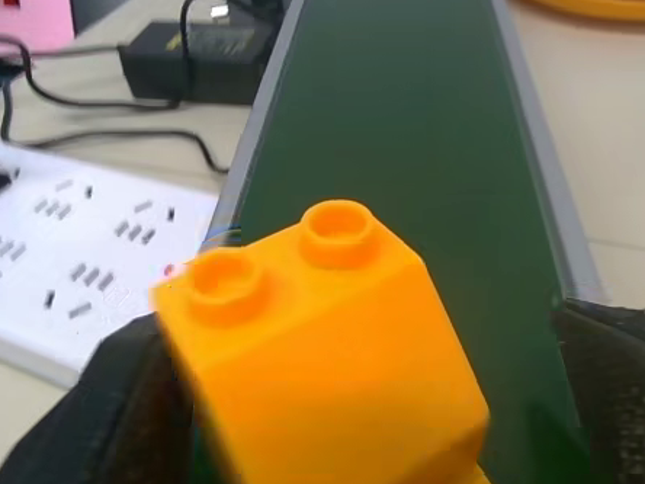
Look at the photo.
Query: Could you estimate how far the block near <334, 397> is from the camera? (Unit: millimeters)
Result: 74
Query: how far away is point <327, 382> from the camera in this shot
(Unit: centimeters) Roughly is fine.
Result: 7
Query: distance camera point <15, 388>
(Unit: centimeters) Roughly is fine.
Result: 21
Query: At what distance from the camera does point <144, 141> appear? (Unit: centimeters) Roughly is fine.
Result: 35
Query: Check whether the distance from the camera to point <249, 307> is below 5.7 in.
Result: yes
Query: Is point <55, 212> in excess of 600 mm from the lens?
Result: no
